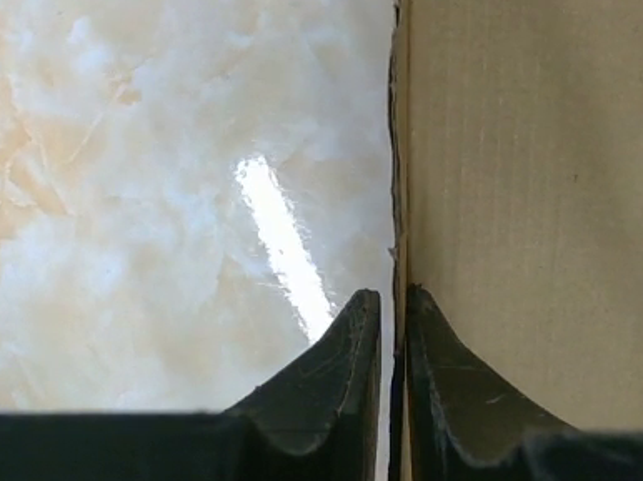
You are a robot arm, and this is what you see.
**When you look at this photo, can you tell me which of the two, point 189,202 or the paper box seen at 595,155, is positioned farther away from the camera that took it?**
point 189,202

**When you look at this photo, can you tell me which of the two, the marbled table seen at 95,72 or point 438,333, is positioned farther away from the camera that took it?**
the marbled table seen at 95,72

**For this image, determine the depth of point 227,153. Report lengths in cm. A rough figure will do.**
approx. 18 centimeters

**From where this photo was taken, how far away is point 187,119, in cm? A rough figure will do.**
approx. 18 centimeters

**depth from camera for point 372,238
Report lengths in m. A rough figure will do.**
approx. 0.18 meters

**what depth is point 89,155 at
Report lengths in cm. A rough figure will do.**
approx. 20 centimeters

